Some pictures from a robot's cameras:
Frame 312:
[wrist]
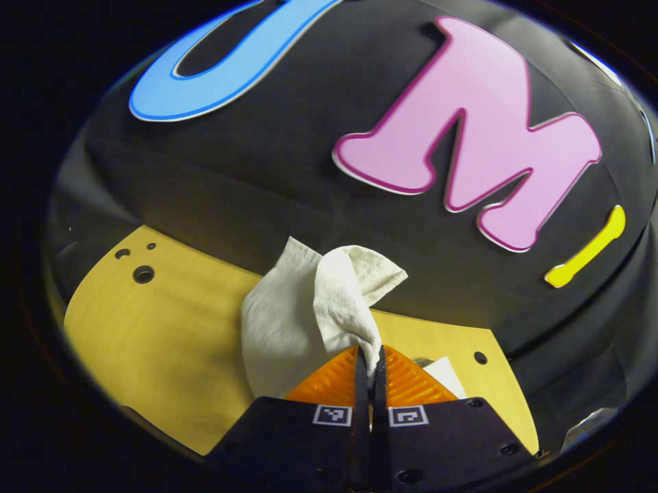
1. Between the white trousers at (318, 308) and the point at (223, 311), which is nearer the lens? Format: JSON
{"estimate": "white trousers at (318, 308)"}
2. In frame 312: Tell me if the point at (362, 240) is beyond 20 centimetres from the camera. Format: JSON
{"estimate": true}
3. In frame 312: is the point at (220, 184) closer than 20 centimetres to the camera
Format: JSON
{"estimate": false}
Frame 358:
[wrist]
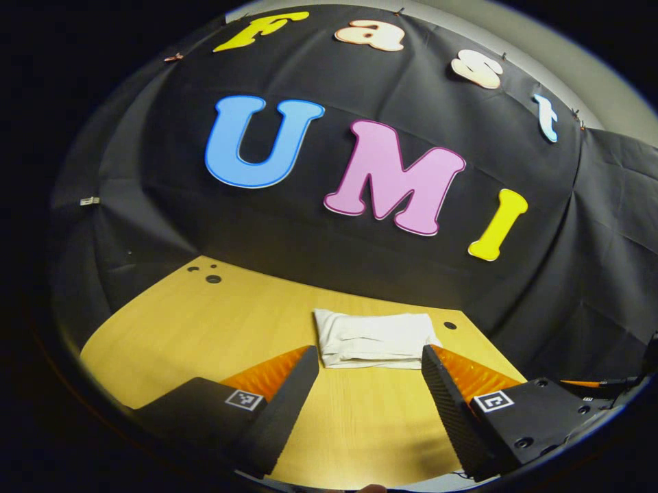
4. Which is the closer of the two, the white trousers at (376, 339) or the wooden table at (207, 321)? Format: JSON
{"estimate": "wooden table"}
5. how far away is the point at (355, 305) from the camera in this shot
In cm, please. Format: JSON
{"estimate_cm": 71.6}
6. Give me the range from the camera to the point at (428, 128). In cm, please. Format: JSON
{"estimate_cm": 48.2}
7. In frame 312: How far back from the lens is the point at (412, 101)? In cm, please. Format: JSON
{"estimate_cm": 15.9}
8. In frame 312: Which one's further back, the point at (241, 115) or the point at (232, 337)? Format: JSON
{"estimate": "point at (232, 337)"}
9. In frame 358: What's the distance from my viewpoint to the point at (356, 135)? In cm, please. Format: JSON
{"estimate_cm": 51.0}
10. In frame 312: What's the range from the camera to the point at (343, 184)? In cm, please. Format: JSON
{"estimate_cm": 24.3}
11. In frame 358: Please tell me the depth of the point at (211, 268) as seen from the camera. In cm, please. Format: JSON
{"estimate_cm": 72.2}
